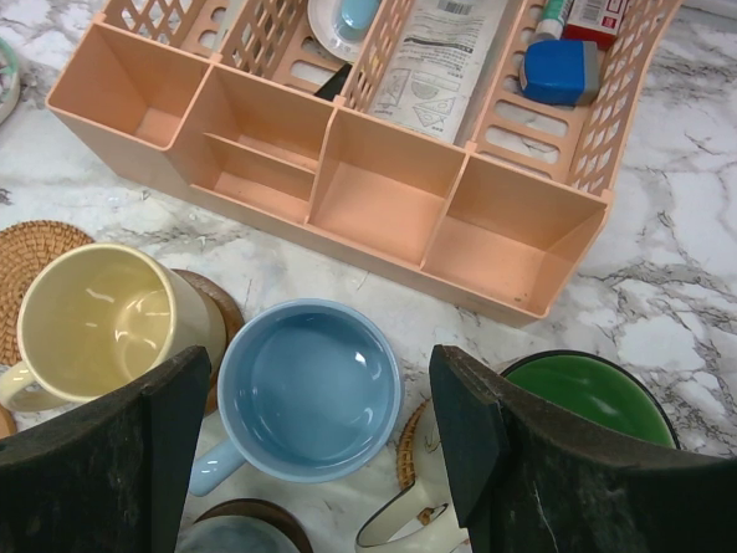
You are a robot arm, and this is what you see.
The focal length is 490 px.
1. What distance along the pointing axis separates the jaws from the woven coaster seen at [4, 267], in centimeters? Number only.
16.0
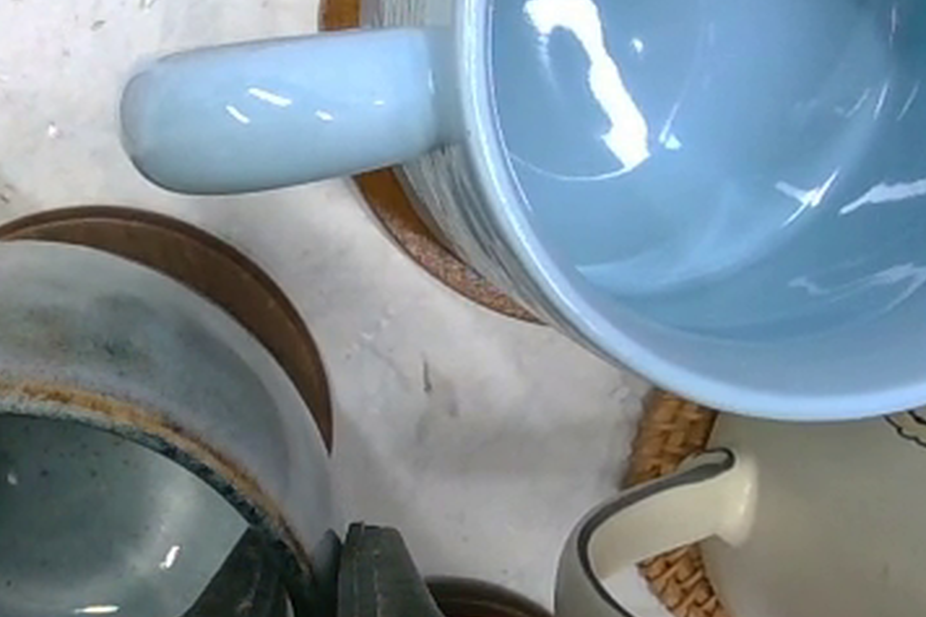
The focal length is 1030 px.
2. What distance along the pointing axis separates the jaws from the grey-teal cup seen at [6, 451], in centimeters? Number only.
3.1
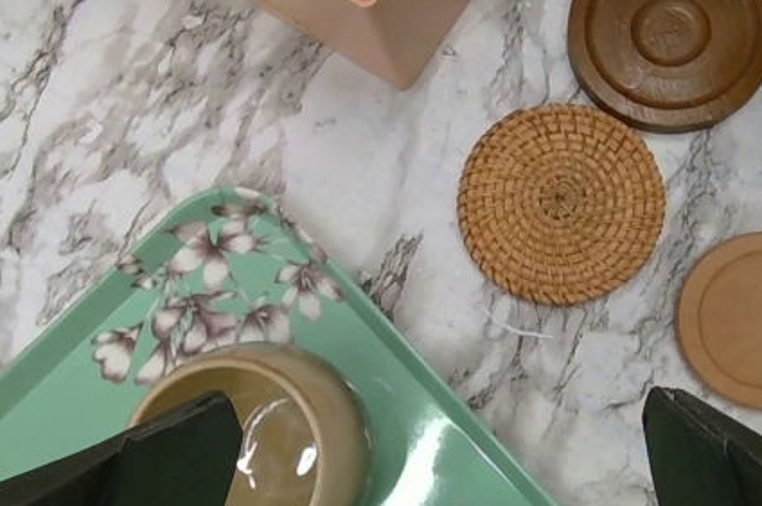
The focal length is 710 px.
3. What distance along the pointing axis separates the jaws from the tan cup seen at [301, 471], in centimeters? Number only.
8.5
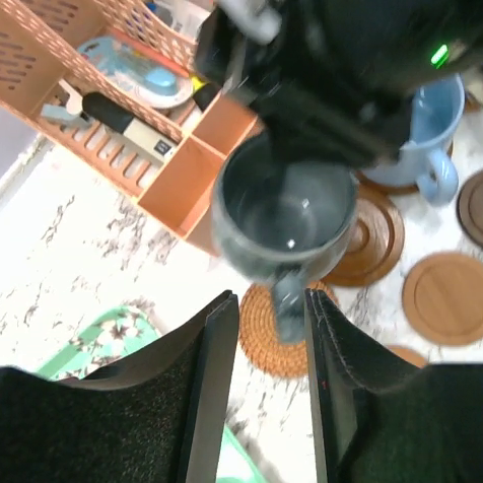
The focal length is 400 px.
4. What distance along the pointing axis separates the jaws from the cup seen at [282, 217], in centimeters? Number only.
11.7
